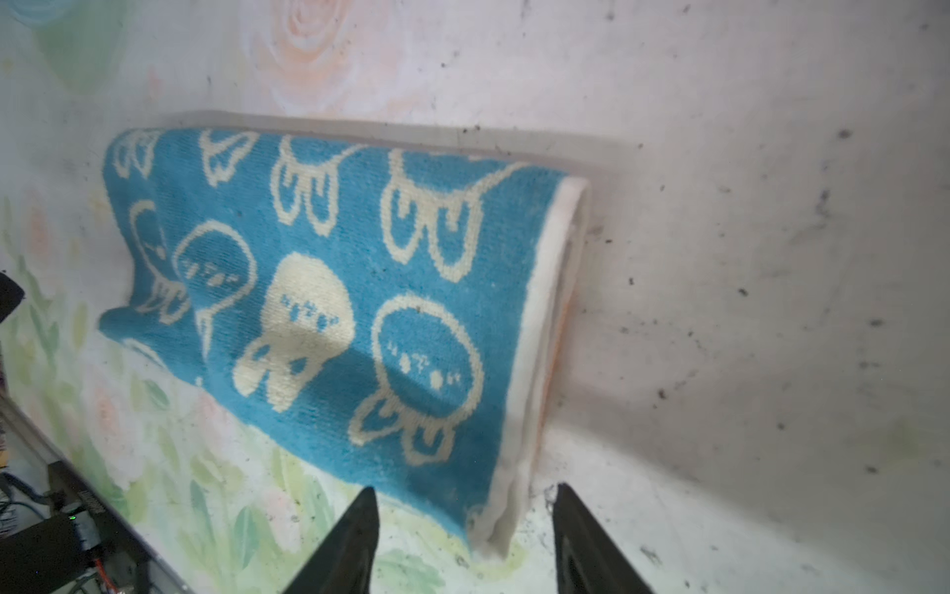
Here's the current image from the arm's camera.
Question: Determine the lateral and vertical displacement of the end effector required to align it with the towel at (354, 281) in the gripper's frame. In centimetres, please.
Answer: Move the gripper 4 centimetres to the left and 4 centimetres up.

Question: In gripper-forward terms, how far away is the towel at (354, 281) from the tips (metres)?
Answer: About 0.06 metres, forward only.

